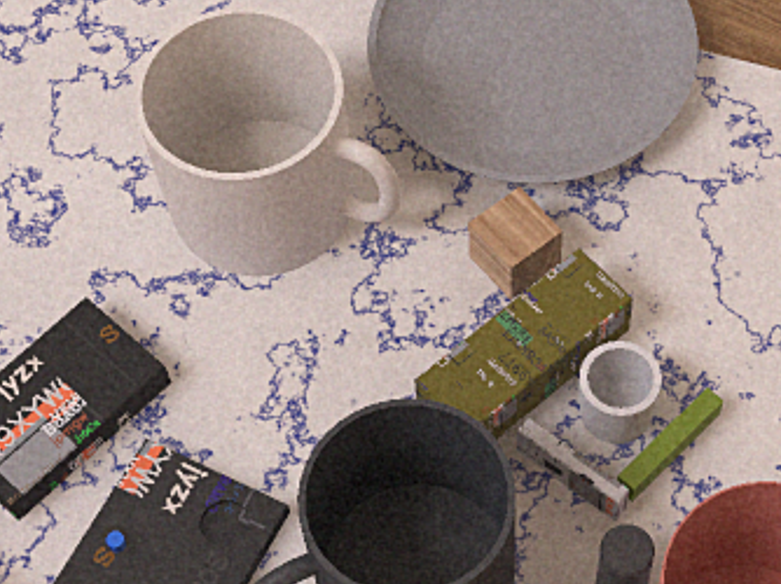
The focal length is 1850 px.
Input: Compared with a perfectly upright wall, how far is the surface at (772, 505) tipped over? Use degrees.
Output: 1
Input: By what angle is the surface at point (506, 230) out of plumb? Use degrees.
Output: 90
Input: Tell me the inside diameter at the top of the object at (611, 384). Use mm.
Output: 30
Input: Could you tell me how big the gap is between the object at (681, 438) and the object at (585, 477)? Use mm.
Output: 4
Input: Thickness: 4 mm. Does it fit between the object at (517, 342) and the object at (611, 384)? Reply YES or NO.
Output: YES.
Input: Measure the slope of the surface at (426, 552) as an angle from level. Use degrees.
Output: 0
